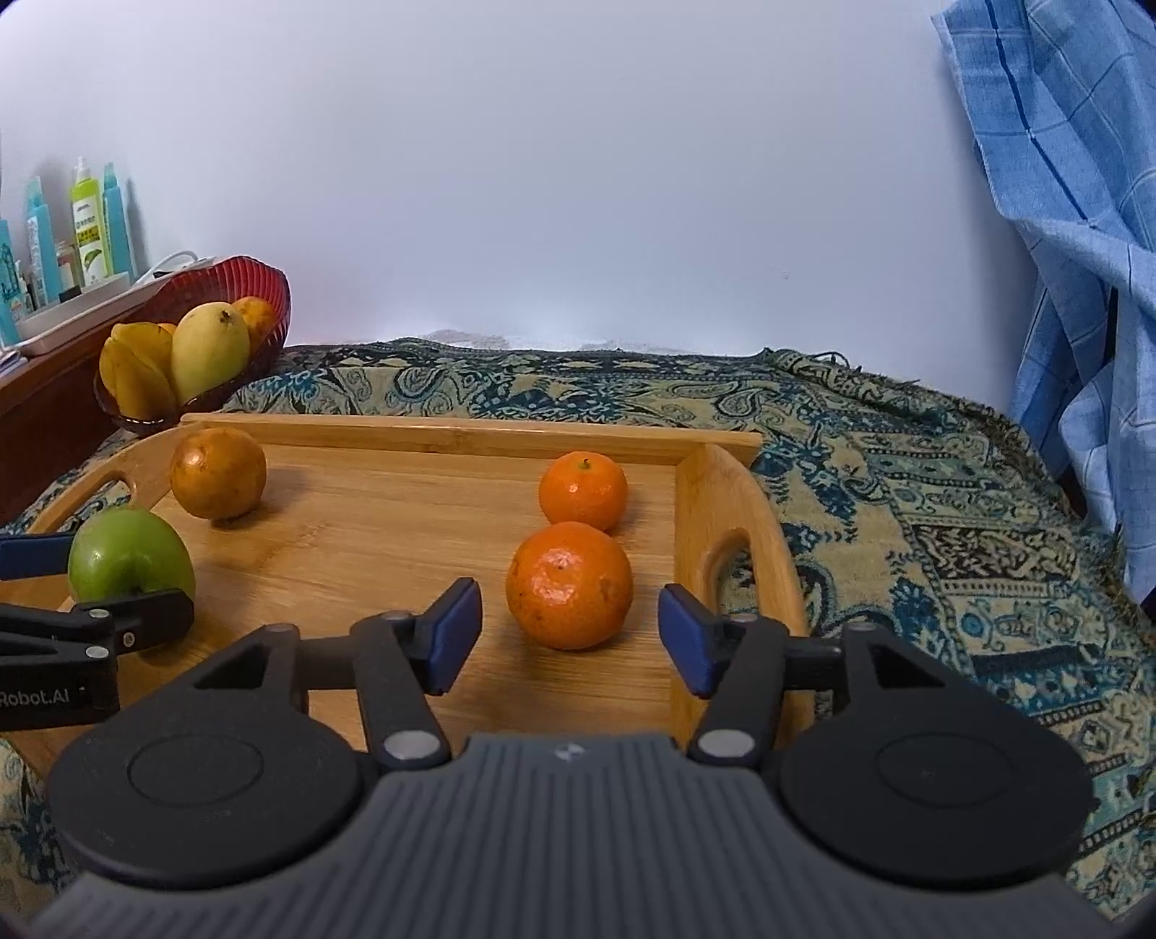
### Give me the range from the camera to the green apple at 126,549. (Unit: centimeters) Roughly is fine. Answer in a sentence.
The green apple at 126,549 appears at a camera distance of 15 cm.

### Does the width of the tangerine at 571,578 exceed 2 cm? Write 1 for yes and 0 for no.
1

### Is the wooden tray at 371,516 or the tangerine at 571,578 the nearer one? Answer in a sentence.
The wooden tray at 371,516 and the tangerine at 571,578 differ in depth, and the closer of them is the tangerine.

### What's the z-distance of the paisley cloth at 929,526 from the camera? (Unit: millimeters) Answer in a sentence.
The range from the camera to the paisley cloth at 929,526 is 237 mm.

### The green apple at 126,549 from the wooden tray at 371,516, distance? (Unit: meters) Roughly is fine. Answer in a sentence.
As the crow flies, the green apple at 126,549 to the wooden tray at 371,516 is 0.12 m.

